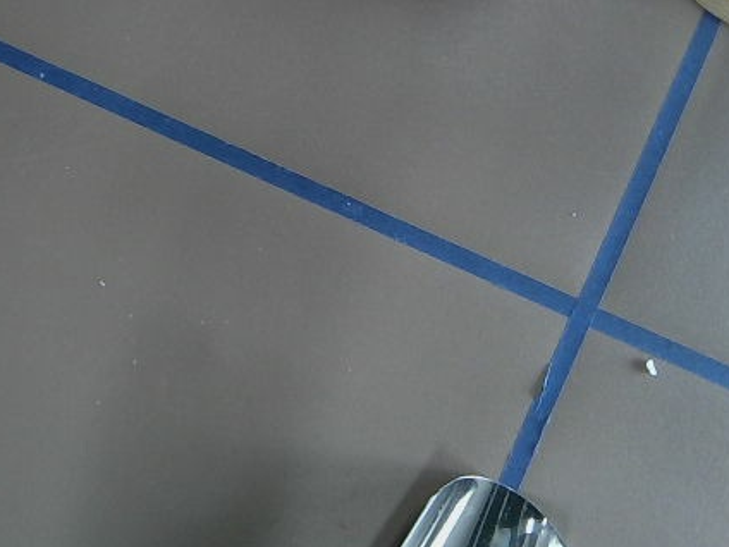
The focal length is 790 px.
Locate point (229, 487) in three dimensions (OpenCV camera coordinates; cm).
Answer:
(-6.4, 10.1, 37.9)

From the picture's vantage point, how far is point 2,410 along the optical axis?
375 millimetres

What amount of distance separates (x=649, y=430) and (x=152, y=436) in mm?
233

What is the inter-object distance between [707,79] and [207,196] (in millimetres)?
248

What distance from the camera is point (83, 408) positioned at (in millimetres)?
377

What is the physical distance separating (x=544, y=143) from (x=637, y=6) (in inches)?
3.23

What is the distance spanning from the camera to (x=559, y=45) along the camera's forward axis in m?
0.39

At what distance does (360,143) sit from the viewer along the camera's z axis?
382mm

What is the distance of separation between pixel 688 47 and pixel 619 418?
0.594 ft

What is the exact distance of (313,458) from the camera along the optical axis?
380mm

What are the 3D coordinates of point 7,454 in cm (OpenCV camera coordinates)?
(-17.0, 8.6, 37.5)

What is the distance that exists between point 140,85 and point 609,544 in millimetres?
311

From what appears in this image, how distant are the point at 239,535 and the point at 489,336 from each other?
0.15 metres

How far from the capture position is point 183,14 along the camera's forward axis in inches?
14.95

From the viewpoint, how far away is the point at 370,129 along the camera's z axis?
1.255 feet

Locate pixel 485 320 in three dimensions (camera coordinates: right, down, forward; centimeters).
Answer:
(5.7, 2.2, 38.4)

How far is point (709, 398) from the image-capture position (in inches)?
15.25

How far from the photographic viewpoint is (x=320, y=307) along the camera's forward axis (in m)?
0.38
